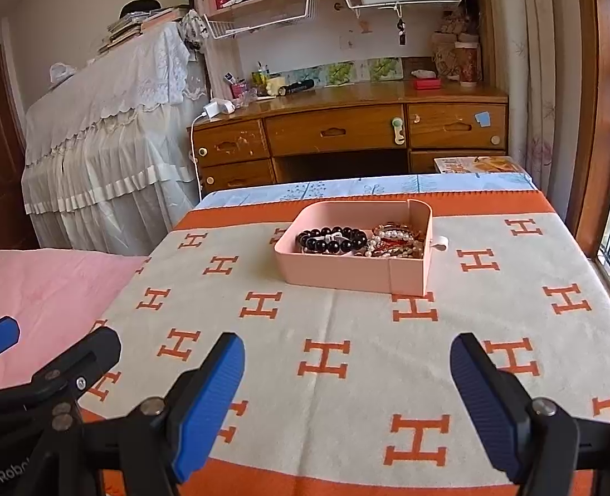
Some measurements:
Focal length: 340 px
camera to the pink tray at (335, 275) distance pls
A. 0.379 m B. 0.249 m
Answer: A
Please give distance of pixel (166, 297) from the pink tray at (335, 275).
A. 0.241 m B. 0.693 m C. 0.408 m
Answer: A
I'd like the distance from the camera to pixel (250, 100).
A. 2.844 m B. 1.387 m
Answer: B
What's the 3D distance pixel (510, 400) to pixel (435, 15)?
A. 1.599 m B. 3.084 m
Answer: A
Compute the norm of the vector from pixel (109, 434) to pixel (292, 38).
A. 3.385 m B. 1.707 m
Answer: B
Pixel (292, 38) and pixel (510, 400): which is further from the camera?
A. pixel (292, 38) B. pixel (510, 400)
Answer: A
what depth is pixel (166, 297) at
A. 0.100 m B. 0.211 m C. 0.446 m
Answer: C
Quick one: depth of pixel (459, 459)?
A. 0.195 m B. 0.112 m C. 0.591 m D. 0.339 m
Answer: A
